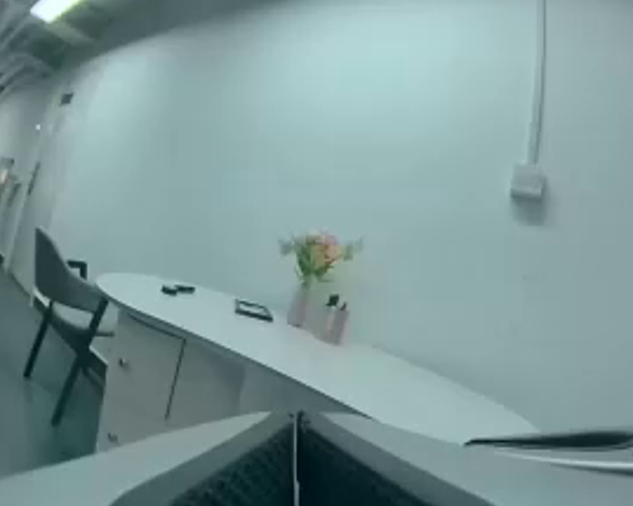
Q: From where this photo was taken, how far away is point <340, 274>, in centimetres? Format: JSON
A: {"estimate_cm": 123.8}
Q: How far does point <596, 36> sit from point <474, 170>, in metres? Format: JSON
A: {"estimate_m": 0.666}
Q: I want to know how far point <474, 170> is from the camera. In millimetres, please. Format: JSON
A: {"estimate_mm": 1082}
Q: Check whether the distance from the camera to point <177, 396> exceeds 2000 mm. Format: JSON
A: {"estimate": false}
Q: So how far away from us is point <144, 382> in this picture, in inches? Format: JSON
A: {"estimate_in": 33.6}
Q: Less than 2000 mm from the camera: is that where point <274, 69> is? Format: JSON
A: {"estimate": true}
